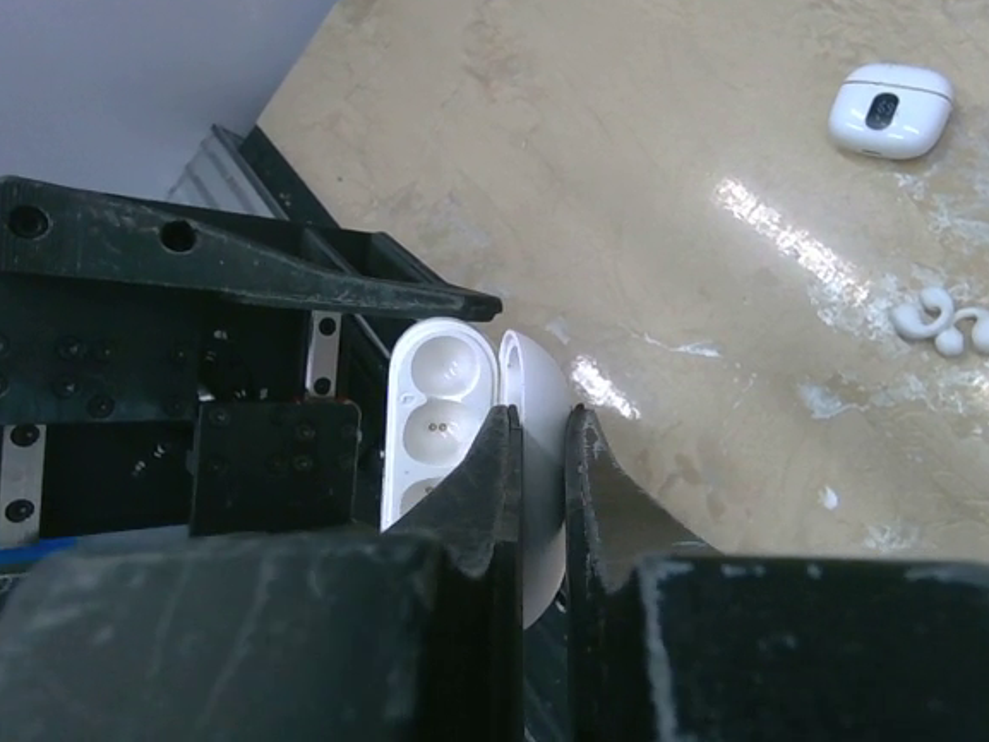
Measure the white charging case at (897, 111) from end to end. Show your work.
Physical size ~ 5.2 cm
Opposite edges: (836, 96), (944, 123)
Size in pixels = sqrt((944 - 836)**2 + (123 - 96)**2) = 111 px
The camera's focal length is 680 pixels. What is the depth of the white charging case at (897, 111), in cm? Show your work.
Distance = focal length * physical size / size in pixels = 680 * 5.2 / 111 = 31.9 cm
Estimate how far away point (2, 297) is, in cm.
16.1
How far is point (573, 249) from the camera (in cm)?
43.0
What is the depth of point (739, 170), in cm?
38.4
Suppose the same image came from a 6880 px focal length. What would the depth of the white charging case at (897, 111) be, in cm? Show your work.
Distance = focal length * physical size / size in pixels = 6880 * 5.2 / 111 = 322.3 cm
